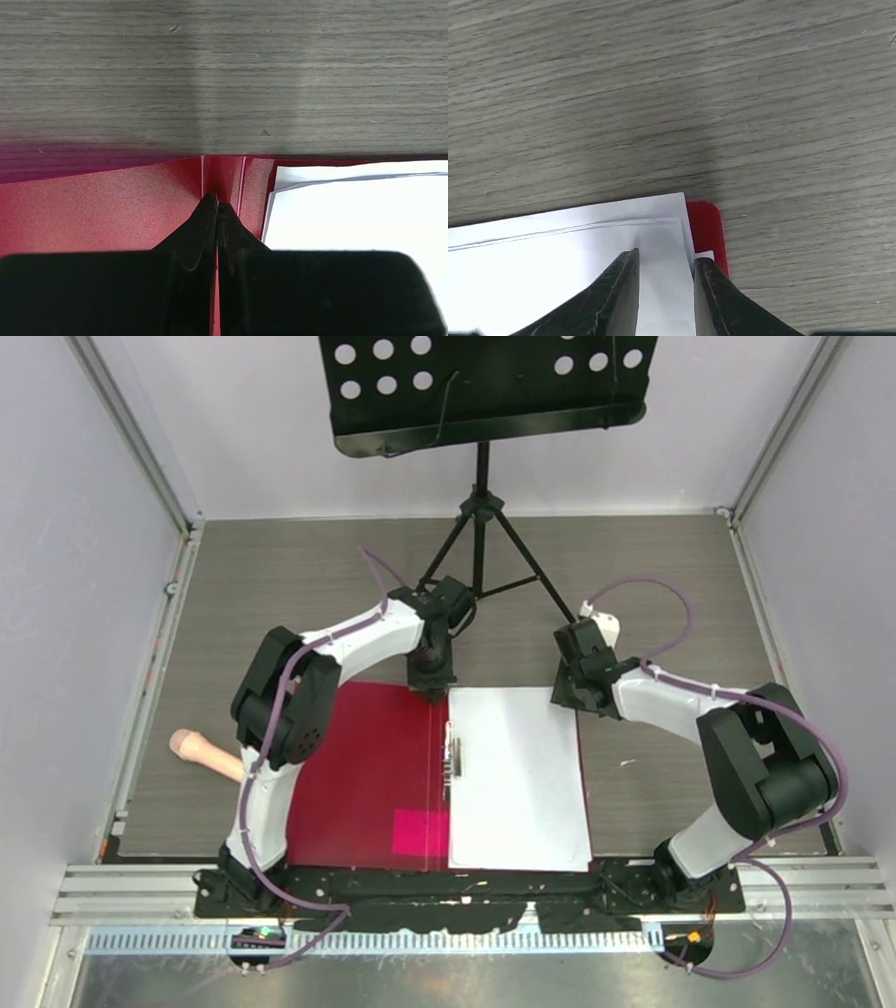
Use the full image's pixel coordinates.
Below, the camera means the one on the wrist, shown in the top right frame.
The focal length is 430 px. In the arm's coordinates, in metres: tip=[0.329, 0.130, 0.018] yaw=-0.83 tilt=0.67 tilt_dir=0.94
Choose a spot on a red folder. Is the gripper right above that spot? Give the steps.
Red folder: at (708, 224)
Where the gripper would land: (667, 257)
Offset right in the image ≈ 0.015 m
Offset up in the image ≈ 0.013 m
Image right, in the arm's axes = (cos(yaw), sin(yaw)) = (cos(-0.83), sin(-0.83)) = (0.675, -0.738)
Image up, in the arm's axes = (-sin(yaw), cos(yaw)) = (0.738, 0.675)
Move = offset right × image right + offset up × image up = 0.015 × (0.675, -0.738) + 0.013 × (0.738, 0.675) = (0.020, -0.002) m
Target = tip + move = (0.329, 0.130) + (0.020, -0.002) = (0.349, 0.128) m
Distance to move = √(0.020² + (-0.002)²) = 0.02010 m
Lined up (within 0.02 m)? 0.02010 ≥ 0.02, so no
